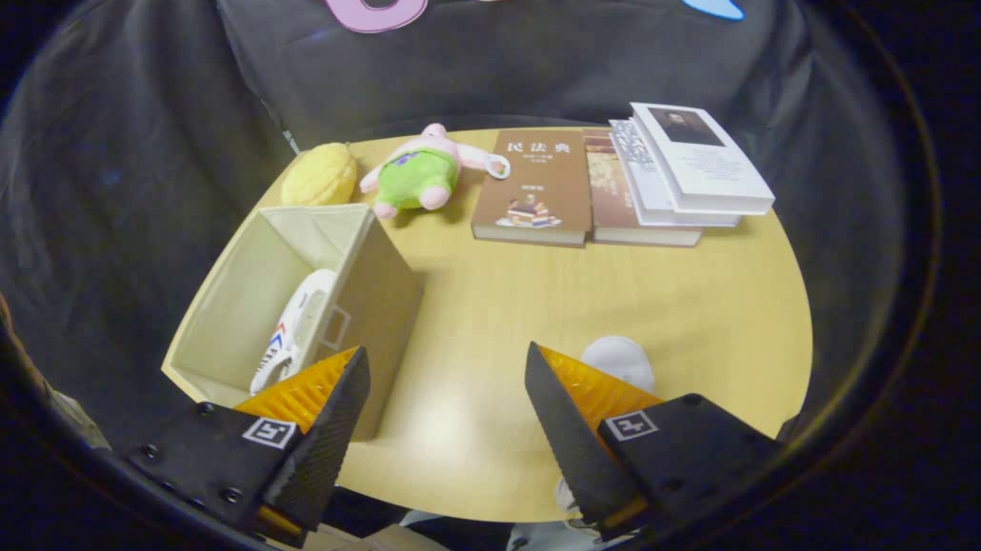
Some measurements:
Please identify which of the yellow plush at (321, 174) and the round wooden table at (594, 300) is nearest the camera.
the round wooden table
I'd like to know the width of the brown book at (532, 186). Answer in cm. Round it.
17 cm
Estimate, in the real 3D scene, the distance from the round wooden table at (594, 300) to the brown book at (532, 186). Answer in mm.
217 mm
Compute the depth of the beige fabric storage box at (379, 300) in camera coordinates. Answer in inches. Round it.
13 in
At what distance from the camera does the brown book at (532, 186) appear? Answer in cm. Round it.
47 cm
